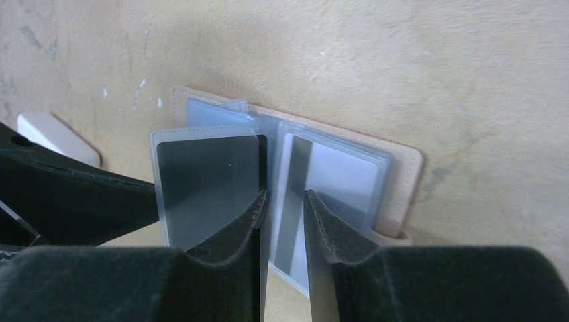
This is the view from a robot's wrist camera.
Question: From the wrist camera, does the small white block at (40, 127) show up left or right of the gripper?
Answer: left

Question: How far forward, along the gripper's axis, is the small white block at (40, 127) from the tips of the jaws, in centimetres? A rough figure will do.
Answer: 12

